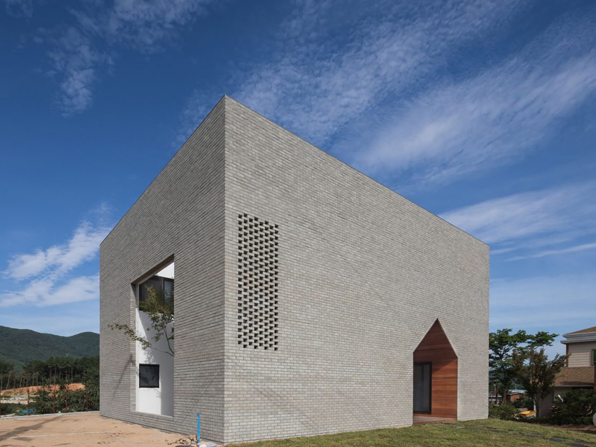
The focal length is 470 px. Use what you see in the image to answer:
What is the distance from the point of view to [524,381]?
26338 millimetres

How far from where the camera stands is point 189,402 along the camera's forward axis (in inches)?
460

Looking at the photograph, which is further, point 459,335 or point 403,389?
point 459,335

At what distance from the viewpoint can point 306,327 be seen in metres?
12.4

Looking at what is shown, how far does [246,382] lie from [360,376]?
460 centimetres

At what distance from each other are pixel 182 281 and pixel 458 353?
12.4 meters

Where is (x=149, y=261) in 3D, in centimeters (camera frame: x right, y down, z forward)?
(-508, 130, 1578)

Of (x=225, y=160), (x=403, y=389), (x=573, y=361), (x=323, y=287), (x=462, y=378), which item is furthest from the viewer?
(x=573, y=361)

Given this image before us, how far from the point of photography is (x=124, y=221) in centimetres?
1928

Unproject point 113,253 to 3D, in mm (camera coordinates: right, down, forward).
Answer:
(-8105, 1297, 20220)

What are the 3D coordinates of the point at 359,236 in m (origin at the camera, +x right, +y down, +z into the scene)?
(1.89, 0.41, 14.93)

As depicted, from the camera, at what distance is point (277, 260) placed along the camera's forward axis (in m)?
12.1

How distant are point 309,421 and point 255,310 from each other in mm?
3300

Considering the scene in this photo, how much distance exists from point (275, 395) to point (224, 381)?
5.18 feet

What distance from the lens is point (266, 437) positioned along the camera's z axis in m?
10.9

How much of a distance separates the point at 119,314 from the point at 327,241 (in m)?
9.95

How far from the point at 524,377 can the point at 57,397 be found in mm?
27008

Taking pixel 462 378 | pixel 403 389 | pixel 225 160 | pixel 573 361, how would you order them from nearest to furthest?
pixel 225 160, pixel 403 389, pixel 462 378, pixel 573 361

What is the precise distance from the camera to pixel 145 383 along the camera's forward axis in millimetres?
16691

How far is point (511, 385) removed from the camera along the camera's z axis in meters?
37.3

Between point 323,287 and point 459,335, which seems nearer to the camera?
point 323,287

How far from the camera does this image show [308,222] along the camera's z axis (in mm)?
13173

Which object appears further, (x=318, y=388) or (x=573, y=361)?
(x=573, y=361)
